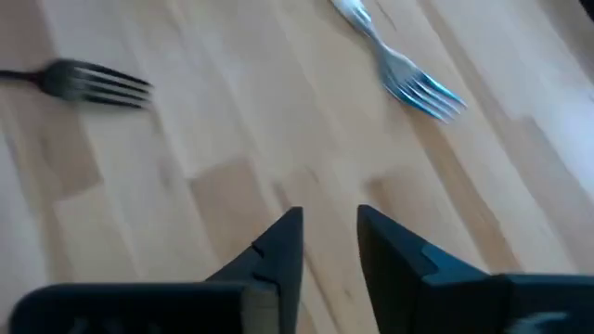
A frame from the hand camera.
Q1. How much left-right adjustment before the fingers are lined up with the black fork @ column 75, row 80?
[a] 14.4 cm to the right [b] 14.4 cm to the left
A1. [b] 14.4 cm to the left

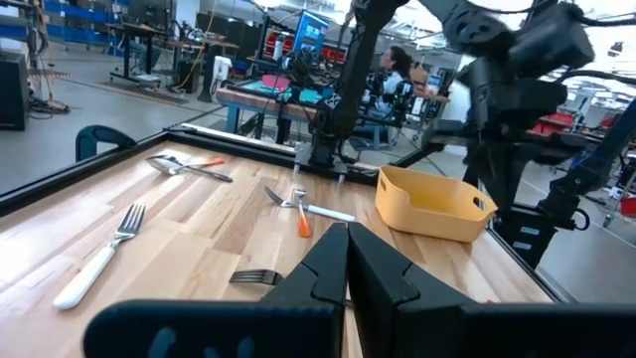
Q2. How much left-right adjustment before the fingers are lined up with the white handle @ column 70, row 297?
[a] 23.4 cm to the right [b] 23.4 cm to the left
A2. [b] 23.4 cm to the left

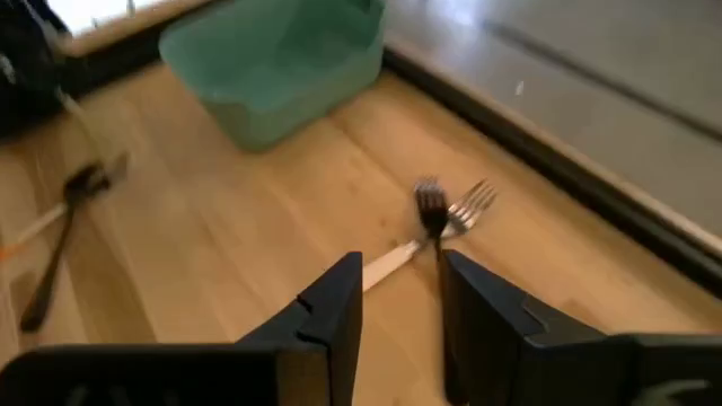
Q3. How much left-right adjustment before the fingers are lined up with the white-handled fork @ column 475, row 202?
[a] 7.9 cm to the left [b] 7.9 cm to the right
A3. [b] 7.9 cm to the right

